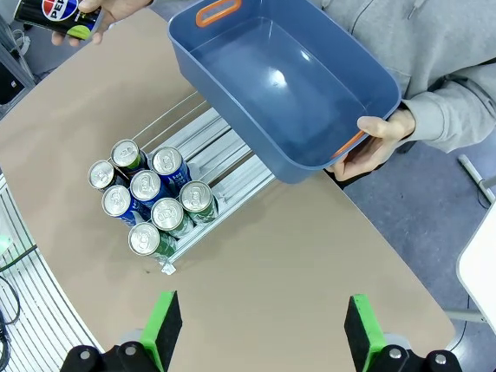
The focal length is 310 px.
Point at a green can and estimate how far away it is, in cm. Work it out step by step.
Pixel: (198, 199)
Endpoints: (185, 209), (213, 195)
Size in the image = √((213 - 185)² + (209 - 195)²) = 31 px
True size ≈ 4.9 cm
Depth = focal length · true size / size in the image = 310 · 4.9 / 31 = 49.0 cm
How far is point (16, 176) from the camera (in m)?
0.614
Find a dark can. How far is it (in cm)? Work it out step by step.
Pixel: (168, 164)
Endpoints: (161, 177), (183, 160)
Size in the image = √((183 - 161)² + (177 - 160)²) = 28 px
True size ≈ 4.5 cm
Depth = focal length · true size / size in the image = 310 · 4.5 / 28 = 49.8 cm
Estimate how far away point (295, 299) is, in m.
0.592
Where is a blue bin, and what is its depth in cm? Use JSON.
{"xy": [291, 81], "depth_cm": 44.7}
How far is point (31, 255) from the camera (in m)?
0.699
